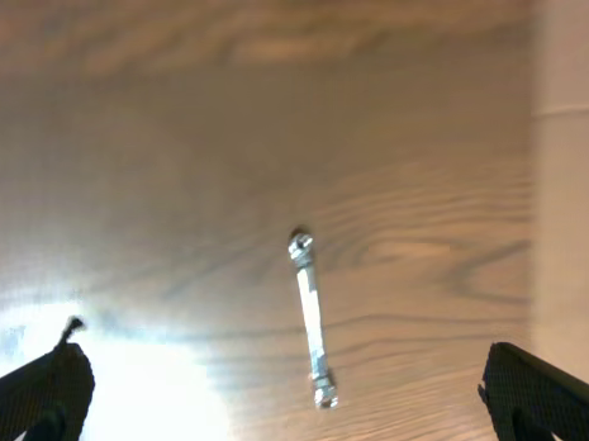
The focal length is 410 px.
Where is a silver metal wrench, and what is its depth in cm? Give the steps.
Position in the image: (300, 247)
Edge pixels: (298, 229), (326, 408)
Span in pixels = √((326 - 298)² + (408 - 229)²) = 181 px
Actual span ≈ 16.8 cm
Distance from the camera = focal length · actual span / span in pixels = 410 · 16.8 / 181 = 38.1 cm
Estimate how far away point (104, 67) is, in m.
0.295
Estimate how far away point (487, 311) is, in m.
0.402
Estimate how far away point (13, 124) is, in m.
0.290
